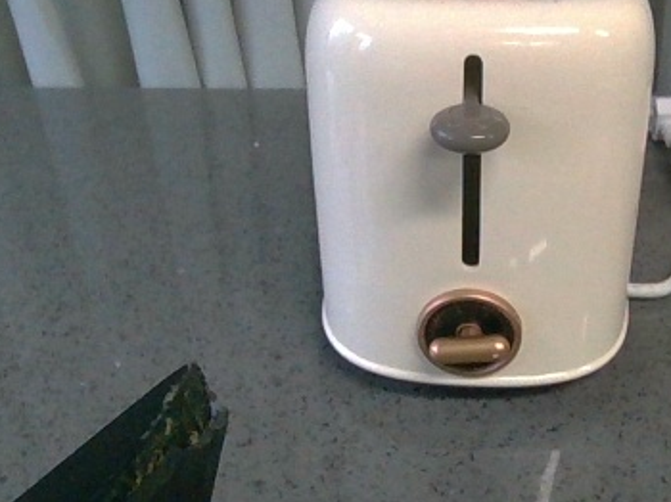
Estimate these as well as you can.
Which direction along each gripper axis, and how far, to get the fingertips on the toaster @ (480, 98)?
0.2 cm to the right / 2.0 cm down / 15.1 cm forward
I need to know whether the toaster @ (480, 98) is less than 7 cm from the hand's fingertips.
No
